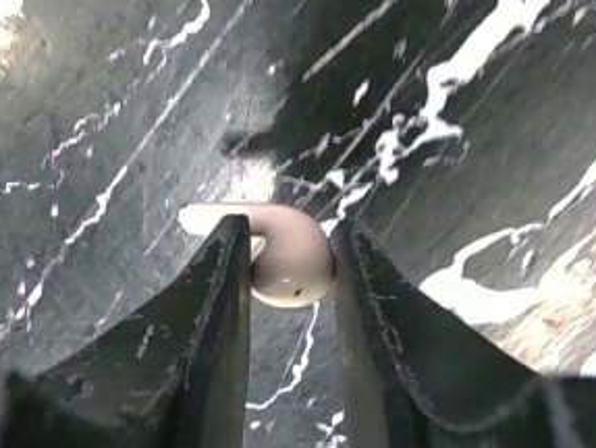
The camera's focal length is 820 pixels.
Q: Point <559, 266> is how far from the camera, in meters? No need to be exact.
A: Approx. 0.17 m
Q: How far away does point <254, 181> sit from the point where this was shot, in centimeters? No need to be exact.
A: Approx. 18 cm
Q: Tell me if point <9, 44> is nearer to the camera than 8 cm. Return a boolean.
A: False
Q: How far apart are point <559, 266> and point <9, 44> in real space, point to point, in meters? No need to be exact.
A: Approx. 0.13 m
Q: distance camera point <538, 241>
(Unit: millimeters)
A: Approx. 173 mm
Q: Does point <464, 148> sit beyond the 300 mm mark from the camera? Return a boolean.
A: False
